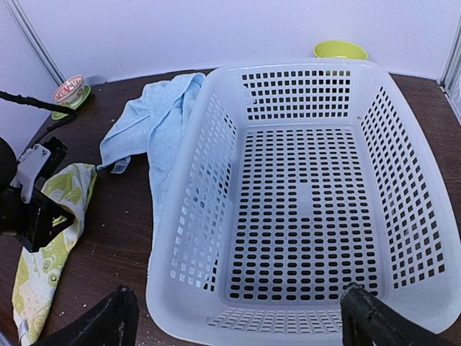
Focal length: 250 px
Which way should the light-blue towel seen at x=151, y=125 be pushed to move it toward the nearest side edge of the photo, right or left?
Left.
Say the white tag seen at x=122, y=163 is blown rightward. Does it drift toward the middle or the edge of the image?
The middle.
